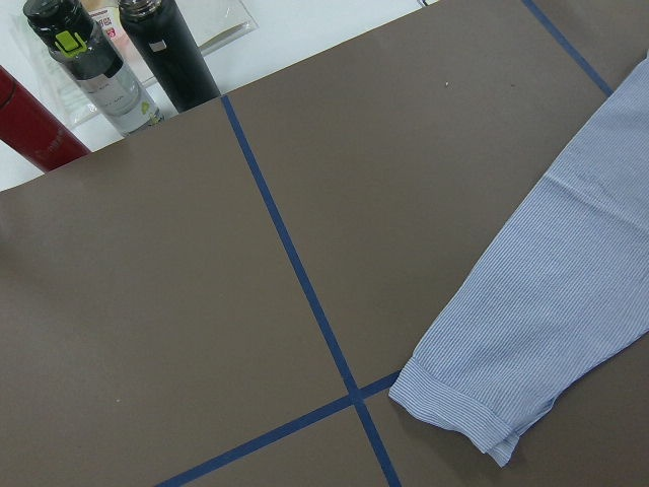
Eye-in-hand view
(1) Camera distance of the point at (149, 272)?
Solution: The camera is 521 mm from the point at (149, 272).
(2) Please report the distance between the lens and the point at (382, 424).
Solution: The depth is 436 mm.
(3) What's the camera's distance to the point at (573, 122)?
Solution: I'd estimate 525 mm.
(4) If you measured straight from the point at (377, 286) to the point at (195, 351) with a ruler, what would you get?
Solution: approx 198 mm
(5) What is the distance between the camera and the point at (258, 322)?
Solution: Close to 485 mm.
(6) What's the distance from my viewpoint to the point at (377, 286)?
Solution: The point at (377, 286) sits about 484 mm away.
